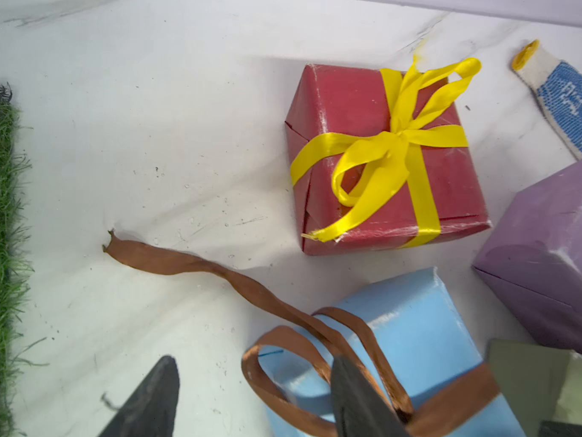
**Depth-wise, pixel (166,124) or pixel (12,276): which comes first? Answer in JSON.**
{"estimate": "pixel (12,276)"}

**Which one is deeper in the image, pixel (447,147) or pixel (101,389)? Answer in JSON.**
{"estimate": "pixel (447,147)"}

**Give the depth of pixel (146,43) relative to the camera. Measure in inches. Answer in JSON.**
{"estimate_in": 10.7}

